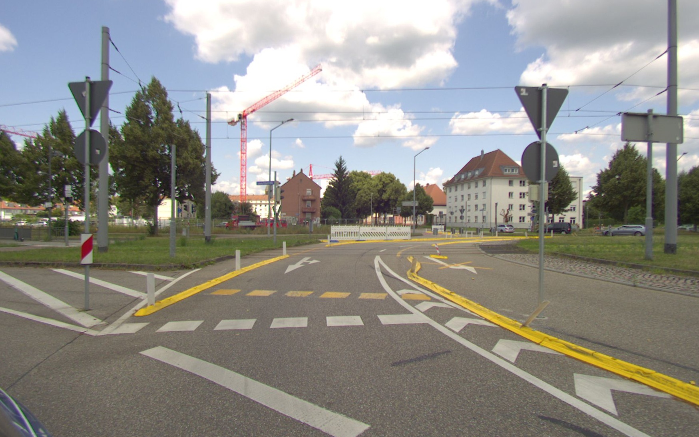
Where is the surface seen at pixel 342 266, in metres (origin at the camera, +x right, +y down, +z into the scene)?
(-0.20, 1.37, 11.65)

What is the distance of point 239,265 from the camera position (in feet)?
40.2

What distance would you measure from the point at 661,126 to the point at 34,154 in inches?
1862

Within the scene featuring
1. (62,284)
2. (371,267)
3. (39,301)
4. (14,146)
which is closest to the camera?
(39,301)

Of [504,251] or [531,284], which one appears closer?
[531,284]

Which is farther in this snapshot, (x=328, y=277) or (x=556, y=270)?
(x=556, y=270)

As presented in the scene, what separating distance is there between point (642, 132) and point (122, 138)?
3655 centimetres

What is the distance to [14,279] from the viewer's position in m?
9.67

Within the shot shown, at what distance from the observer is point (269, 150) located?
1405 inches

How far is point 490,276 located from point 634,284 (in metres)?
2.71

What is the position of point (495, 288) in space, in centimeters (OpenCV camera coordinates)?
(280, 130, 775)

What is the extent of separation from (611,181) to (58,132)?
64.8 meters

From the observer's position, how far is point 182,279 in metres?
9.28

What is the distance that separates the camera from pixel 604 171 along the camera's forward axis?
5432 centimetres

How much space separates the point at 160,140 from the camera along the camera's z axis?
36067 mm

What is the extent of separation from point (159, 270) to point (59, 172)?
37.3 m

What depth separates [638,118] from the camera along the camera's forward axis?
36.4 ft

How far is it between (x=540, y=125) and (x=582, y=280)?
4.53 m

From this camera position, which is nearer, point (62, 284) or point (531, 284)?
point (531, 284)

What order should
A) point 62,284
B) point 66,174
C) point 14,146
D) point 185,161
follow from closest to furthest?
point 62,284 < point 185,161 < point 66,174 < point 14,146

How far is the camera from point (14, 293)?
776cm

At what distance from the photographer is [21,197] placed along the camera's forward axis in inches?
1560

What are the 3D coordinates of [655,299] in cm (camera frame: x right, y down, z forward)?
(496, 128, 661)
